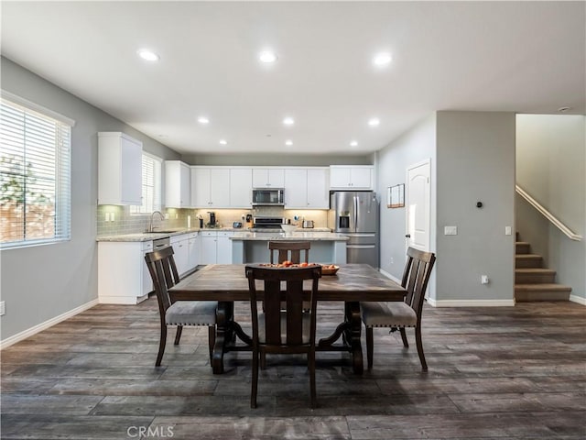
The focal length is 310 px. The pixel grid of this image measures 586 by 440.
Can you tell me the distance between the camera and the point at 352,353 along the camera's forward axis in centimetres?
240

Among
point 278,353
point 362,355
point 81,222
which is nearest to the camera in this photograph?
point 278,353

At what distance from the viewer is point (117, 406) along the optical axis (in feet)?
6.46

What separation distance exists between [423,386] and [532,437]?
63cm

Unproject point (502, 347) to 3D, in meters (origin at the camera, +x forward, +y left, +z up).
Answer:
(2.87, -1.95, -1.19)

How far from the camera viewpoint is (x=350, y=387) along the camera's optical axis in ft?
7.22

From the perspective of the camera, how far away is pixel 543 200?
496 cm

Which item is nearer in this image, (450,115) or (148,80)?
(148,80)

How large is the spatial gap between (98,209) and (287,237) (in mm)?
2649

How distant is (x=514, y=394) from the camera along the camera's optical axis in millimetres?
2129

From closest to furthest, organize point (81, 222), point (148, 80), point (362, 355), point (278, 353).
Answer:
point (278, 353), point (362, 355), point (148, 80), point (81, 222)

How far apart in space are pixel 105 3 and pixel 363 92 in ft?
8.22

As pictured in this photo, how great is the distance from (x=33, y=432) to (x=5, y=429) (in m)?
0.17

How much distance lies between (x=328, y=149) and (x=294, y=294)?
527 centimetres

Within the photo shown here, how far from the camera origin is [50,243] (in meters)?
3.29

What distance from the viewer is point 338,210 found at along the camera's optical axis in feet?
21.6

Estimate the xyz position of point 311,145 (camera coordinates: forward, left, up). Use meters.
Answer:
(6.32, -0.39, 1.53)

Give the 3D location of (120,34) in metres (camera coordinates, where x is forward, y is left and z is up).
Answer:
(2.39, 1.34, 1.44)

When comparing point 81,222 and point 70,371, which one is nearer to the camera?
point 70,371

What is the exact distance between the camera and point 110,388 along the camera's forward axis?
7.12 feet

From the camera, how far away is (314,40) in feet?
8.05

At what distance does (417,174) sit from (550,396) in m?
3.27

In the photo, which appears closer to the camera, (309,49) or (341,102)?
(309,49)
